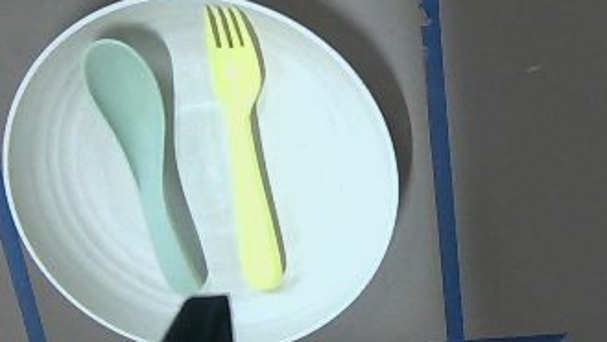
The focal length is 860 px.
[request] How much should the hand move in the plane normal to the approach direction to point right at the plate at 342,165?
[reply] Left by 6.3 cm / down by 5.4 cm.
